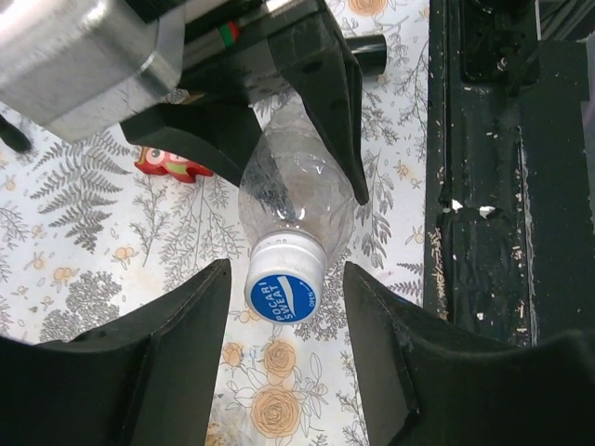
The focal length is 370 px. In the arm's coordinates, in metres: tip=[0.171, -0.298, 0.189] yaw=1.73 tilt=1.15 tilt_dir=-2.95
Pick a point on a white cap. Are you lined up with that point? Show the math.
White cap: pixel (288, 260)
Where the gripper would land if lowered straight down: (286, 270)
Error right in the image ≈ 0.002 m
Error up in the image ≈ 0.002 m
Image right, in the arm's axes = (cos(yaw), sin(yaw)) = (cos(1.73), sin(1.73)) = (-0.159, 0.987)
Image up, in the arm's axes = (-sin(yaw), cos(yaw)) = (-0.987, -0.159)
Move = error right × image right + error up × image up = 0.002 × (-0.159, 0.987) + 0.002 × (-0.987, -0.159) = (-0.002, 0.002) m
New position = tip + move = (0.171, -0.298) + (-0.002, 0.002) = (0.169, -0.296) m
Length of the move = √((-0.002)² + 0.002²) = 0.003 m
Lined up (within 0.02 m)? 0.003 < 0.02, so yes
